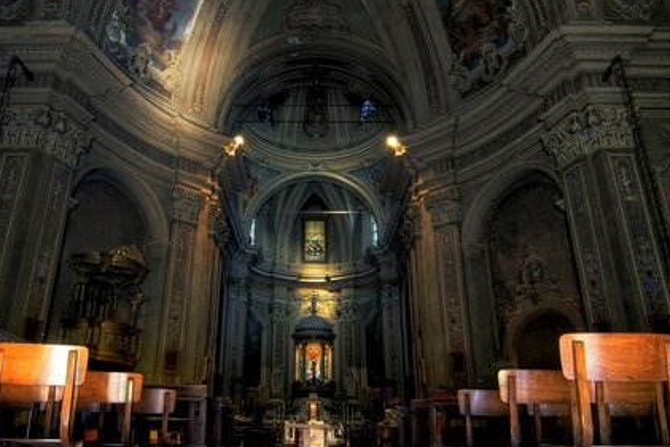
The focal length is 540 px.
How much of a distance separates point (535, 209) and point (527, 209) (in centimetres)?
17

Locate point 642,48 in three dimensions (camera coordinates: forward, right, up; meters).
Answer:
(8.91, 5.06, 2.90)

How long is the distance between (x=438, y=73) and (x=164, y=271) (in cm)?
733

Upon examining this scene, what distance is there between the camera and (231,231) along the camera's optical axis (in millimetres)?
17282

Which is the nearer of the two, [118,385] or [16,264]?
[118,385]

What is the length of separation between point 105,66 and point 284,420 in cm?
1484

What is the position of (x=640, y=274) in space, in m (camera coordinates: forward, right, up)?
(7.68, 4.24, -0.70)

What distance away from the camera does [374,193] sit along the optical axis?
20.4m

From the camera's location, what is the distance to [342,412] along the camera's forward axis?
68.4ft

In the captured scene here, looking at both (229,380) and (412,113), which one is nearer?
(412,113)

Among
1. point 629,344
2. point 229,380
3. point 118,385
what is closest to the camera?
point 629,344

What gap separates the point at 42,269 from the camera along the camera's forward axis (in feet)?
26.1

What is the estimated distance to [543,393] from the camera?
370 centimetres

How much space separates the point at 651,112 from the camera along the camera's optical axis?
863 centimetres

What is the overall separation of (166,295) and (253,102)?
22.3ft

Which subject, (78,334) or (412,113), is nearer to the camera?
(78,334)

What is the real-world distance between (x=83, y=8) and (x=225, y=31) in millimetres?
3867

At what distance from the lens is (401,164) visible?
15.2m

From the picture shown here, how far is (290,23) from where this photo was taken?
44.2 ft

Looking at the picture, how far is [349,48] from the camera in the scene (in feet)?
45.4

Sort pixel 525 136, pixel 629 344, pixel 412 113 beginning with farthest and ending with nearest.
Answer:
pixel 412 113 → pixel 525 136 → pixel 629 344

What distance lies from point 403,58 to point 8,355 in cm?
1153

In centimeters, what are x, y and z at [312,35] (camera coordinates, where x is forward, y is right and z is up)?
(1374, -59, 490)
